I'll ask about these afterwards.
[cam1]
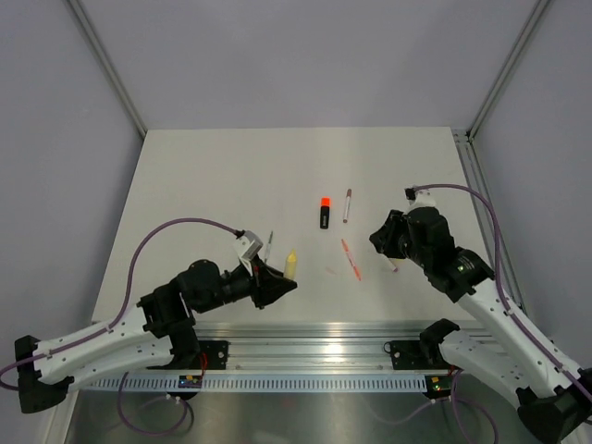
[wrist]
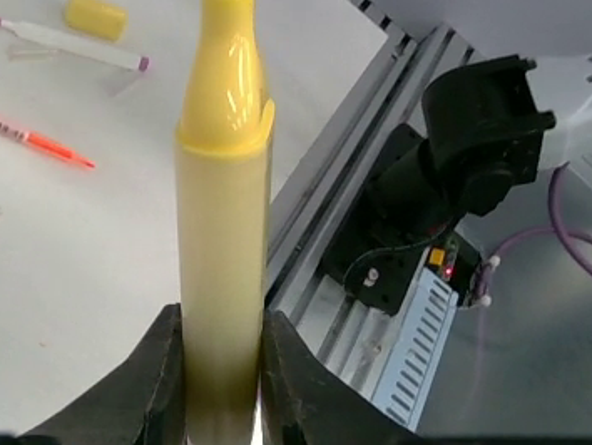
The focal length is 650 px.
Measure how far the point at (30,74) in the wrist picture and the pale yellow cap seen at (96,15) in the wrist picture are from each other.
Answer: Roughly 0.070 metres in a straight line.
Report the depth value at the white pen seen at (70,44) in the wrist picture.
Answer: About 0.451 metres from the camera.
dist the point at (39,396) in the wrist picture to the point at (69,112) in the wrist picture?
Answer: ~0.192 metres
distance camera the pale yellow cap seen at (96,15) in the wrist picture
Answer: Estimated at 0.463 metres.
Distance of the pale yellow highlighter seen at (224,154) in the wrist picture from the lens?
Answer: Estimated at 0.093 metres.
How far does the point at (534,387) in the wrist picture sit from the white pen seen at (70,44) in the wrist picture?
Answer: roughly 0.450 metres
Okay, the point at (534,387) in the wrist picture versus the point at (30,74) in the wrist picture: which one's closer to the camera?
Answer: The point at (30,74) in the wrist picture, it seems.
